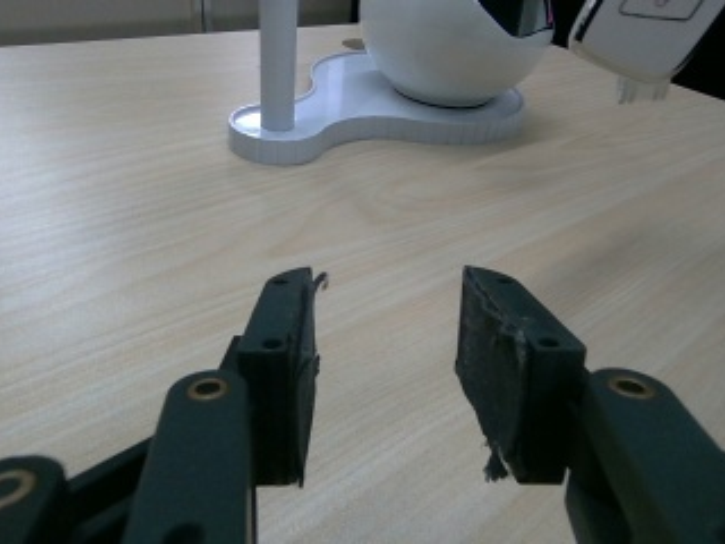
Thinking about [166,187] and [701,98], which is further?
[701,98]

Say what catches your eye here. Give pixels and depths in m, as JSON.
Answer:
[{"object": "rounded white bowl", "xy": [451, 53], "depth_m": 0.305}, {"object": "white key fob", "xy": [651, 35], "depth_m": 0.189}]

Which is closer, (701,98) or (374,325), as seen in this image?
(374,325)

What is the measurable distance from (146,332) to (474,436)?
118 mm

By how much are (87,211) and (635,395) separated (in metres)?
0.232

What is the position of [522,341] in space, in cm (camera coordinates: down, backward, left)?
(1.0, -7.4, -2.4)

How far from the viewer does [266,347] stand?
75 mm

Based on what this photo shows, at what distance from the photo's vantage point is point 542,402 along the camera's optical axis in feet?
0.241

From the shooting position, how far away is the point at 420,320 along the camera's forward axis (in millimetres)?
196

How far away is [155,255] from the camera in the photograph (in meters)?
0.207

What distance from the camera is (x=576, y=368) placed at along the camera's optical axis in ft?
0.237

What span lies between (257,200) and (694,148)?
0.343 m

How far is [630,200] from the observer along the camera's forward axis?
0.303 m

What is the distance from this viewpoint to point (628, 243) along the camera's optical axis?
0.263m

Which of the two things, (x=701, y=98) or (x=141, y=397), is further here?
(x=701, y=98)

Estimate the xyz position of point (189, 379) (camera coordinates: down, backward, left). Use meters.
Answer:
(0.016, -0.072, 0.026)

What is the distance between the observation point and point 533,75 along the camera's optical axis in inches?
19.24

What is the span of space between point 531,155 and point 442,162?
7.1cm
